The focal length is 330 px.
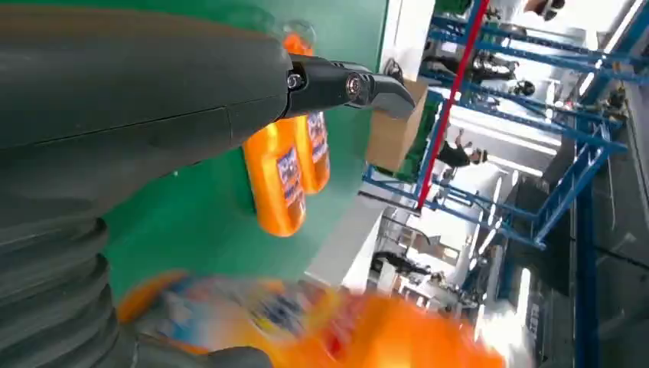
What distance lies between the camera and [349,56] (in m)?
0.67

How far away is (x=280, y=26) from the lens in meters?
0.44
